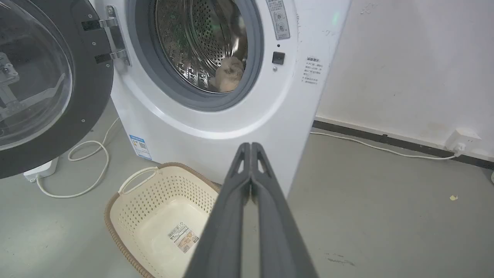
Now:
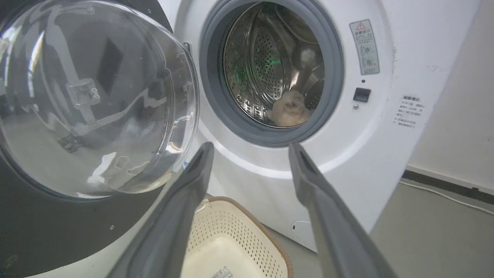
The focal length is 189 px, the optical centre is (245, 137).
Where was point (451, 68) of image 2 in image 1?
[339, 32]
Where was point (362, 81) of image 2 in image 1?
[278, 45]
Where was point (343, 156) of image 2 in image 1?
[269, 113]
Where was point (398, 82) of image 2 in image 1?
[302, 46]
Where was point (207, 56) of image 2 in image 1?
[135, 20]
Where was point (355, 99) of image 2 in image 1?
[273, 62]
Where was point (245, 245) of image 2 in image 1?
[201, 204]
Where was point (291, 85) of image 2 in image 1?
[233, 51]
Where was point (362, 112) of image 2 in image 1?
[280, 74]
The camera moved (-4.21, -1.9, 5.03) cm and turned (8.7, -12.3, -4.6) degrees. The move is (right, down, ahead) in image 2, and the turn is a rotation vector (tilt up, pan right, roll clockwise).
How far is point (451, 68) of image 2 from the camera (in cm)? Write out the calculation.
In image 1: (339, 32)
Lens distortion: too large to triangulate
Depth by eye ≈ 22.6 cm
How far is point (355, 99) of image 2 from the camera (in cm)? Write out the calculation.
In image 1: (273, 62)
Lens distortion: small
Without the rotation = (273, 62) rotated by (-8.7, 12.3, 4.6) degrees = (319, 94)
Parallax in x = 319 - 355 = -36 px
Pixels from centre = 319 - 245 = 74 px
Depth = (focal length * move right - pixels from centre * move ahead) / parallax = (189 * (-4.21) - 74 * 5.03) / (-36) = (-795.69 - 372.22) / (-36) = -1167.91 / (-36) = 32.4 cm
